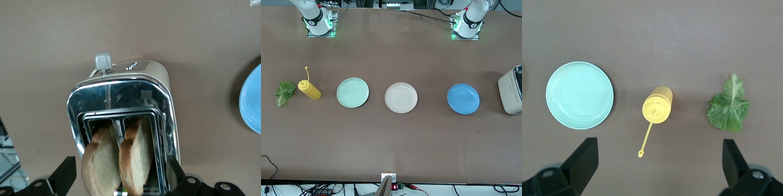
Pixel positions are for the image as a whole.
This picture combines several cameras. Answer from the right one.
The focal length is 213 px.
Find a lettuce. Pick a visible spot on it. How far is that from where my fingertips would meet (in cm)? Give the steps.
Where the fingertips would meet: at (662, 144), depth: about 16.4 cm
Lettuce: at (729, 108), depth: about 61.4 cm
Forward = object depth - fingertip depth = 61.4 - 16.4 = 45.0 cm
Right of the fingertips: about 16.2 cm
Down from the fingertips: about 6.1 cm
Straight-line distance = sqrt(forward^2 + right^2 + down^2) = sqrt(45.0^2 + 16.2^2 + 6.1^2) = 48.2 cm
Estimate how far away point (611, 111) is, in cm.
63.9
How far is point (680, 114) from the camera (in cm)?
63.3
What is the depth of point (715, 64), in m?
0.624
